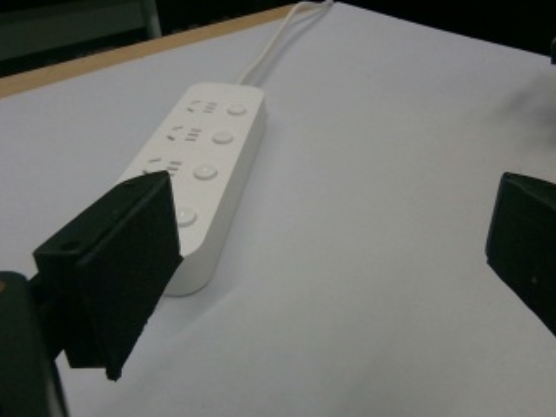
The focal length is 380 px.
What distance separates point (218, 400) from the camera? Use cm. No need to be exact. 17 cm
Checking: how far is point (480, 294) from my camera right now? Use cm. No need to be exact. 21 cm
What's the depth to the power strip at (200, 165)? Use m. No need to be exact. 0.25 m
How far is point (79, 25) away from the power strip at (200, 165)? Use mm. 1895 mm
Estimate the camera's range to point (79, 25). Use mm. 1751 mm
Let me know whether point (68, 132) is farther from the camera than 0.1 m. yes
